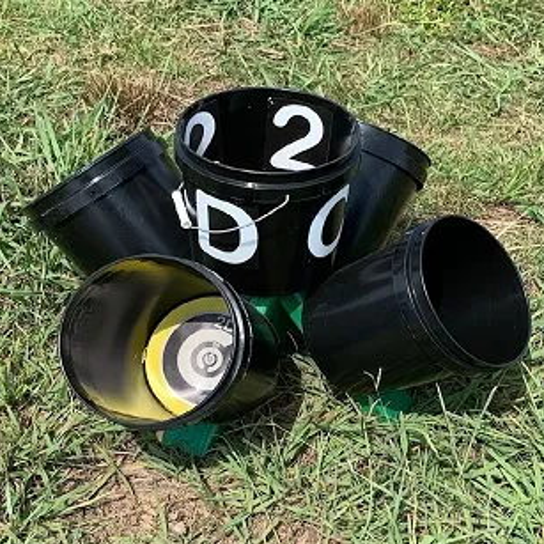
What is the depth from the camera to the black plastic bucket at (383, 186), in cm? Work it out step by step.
Edge pixels: (364, 122), (338, 268)
Physical size across the view ~ 31.9 cm
Apparent size = sqrt((364 - 338)**2 + (268 - 122)**2) = 148 px
Focal length ~ 990 px
Distance = focal length * physical size / apparent size = 990 * 31.9 / 148 = 213.4 cm
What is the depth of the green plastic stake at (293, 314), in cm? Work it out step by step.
Edge pixels: (281, 298), (301, 331)
Physical size across the view ~ 8.0 cm
Apparent size = sqrt((301 - 281)**2 + (331 - 298)**2) = 39 px
Distance = focal length * physical size / apparent size = 990 * 8.0 / 39 = 203.1 cm
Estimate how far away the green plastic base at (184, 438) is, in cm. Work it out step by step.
Edge pixels: (158, 439), (219, 428)
Physical size across the view ~ 12.4 cm
Apparent size = sqrt((219 - 158)**2 + (439 - 428)**2) = 62 px
Distance = focal length * physical size / apparent size = 990 * 12.4 / 62 = 198.0 cm
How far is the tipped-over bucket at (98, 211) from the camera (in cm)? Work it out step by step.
Edge pixels: (39, 229), (165, 145)
Physical size across the view ~ 30.9 cm
Apparent size = sqrt((165 - 39)**2 + (229 - 145)**2) = 151 px
Distance = focal length * physical size / apparent size = 990 * 30.9 / 151 = 202.6 cm
